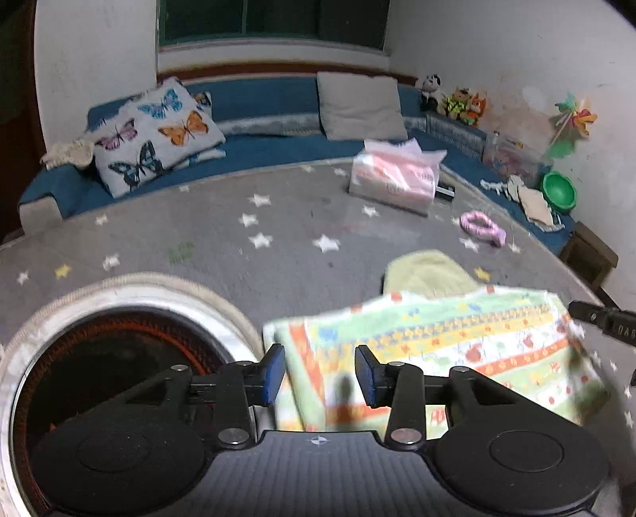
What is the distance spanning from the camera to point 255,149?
4.529 ft

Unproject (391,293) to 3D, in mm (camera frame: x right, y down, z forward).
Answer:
(58, 12, 239)

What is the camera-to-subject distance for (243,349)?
0.731 ft

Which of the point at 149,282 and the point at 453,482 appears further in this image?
the point at 149,282

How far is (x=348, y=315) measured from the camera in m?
0.226

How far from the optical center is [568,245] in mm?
1162

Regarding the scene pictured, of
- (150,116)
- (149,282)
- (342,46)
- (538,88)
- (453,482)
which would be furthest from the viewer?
(342,46)

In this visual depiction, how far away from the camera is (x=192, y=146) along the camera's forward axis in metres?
1.151

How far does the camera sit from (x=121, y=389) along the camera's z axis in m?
0.178

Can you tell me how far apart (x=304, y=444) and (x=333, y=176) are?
1.477 feet

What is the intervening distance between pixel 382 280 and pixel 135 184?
119.3cm

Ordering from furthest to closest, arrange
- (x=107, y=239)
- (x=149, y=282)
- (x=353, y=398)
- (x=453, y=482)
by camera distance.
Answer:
(x=107, y=239), (x=149, y=282), (x=353, y=398), (x=453, y=482)

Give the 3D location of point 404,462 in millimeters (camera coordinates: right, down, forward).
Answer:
(17, 37, 50)

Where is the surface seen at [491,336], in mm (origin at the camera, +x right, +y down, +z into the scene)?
(144, 48, 217)

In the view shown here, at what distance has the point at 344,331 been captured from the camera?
0.707 feet

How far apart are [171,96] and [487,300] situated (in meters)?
1.523

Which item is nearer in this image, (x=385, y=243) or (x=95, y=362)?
(x=95, y=362)

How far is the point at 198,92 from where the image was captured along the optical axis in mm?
1276

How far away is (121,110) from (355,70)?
1.825 meters

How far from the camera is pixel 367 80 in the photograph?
1560mm

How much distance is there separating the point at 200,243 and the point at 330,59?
2.460 m

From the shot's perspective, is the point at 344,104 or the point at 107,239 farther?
the point at 344,104

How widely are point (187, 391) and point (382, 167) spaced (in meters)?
0.375
